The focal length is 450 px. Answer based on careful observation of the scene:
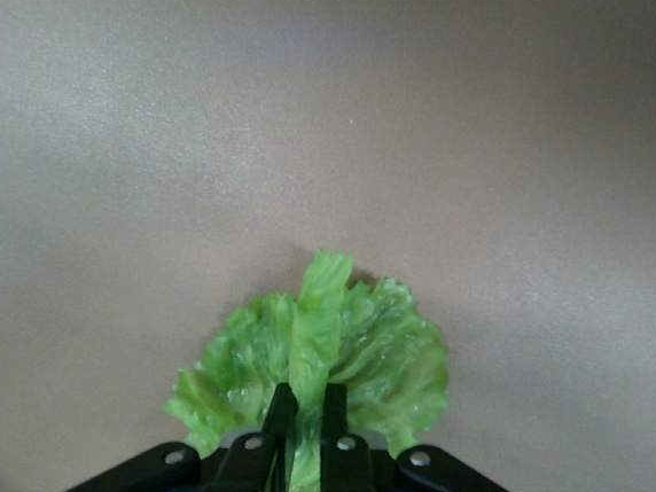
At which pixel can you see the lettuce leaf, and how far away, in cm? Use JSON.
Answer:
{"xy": [374, 352], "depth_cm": 15.9}

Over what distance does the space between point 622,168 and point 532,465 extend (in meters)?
0.122

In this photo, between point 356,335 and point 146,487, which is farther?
point 356,335

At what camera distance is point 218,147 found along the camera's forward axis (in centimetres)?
16.8

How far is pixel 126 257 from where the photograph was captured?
0.168 meters

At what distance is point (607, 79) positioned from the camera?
17.0cm

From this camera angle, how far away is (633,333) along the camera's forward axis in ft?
0.559

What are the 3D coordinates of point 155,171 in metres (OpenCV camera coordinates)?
(-0.065, -0.028, 0.168)

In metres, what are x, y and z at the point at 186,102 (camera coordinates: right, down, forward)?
(-0.053, -0.054, 0.168)

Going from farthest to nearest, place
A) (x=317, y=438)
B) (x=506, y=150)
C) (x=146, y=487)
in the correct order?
(x=506, y=150), (x=317, y=438), (x=146, y=487)

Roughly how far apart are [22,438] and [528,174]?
0.217 metres

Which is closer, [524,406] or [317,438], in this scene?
[317,438]

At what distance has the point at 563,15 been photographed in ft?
0.556

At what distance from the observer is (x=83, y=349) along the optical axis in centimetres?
16.8

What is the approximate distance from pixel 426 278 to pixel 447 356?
0.103ft

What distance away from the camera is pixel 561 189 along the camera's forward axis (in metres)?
0.170

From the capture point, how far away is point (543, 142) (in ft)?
0.556

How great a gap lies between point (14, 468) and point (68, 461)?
0.77 inches
